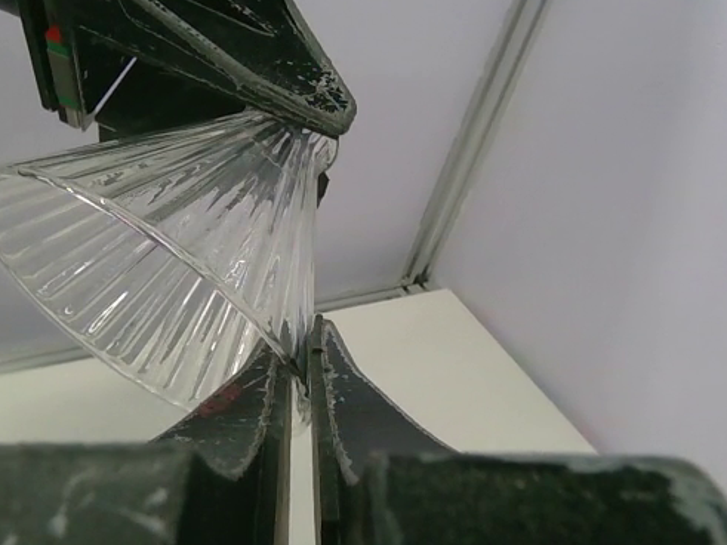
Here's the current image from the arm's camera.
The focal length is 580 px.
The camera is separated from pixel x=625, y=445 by 25.3 inches.
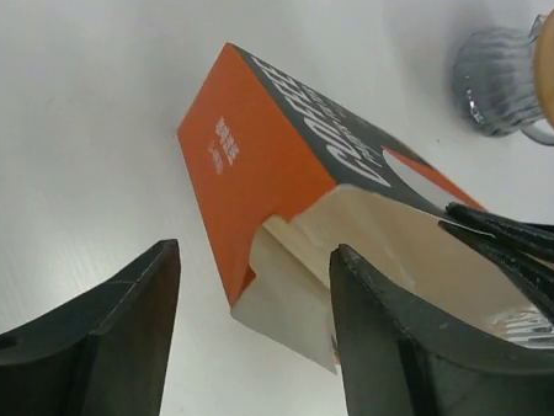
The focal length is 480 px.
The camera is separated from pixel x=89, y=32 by 12.8 inches.
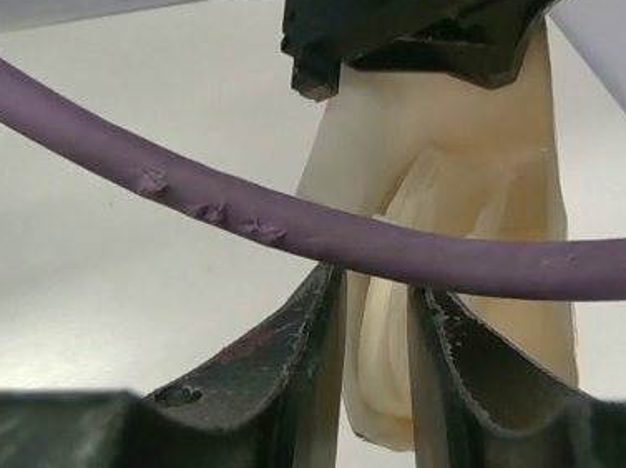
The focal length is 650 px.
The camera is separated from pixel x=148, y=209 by 21.8 inches.
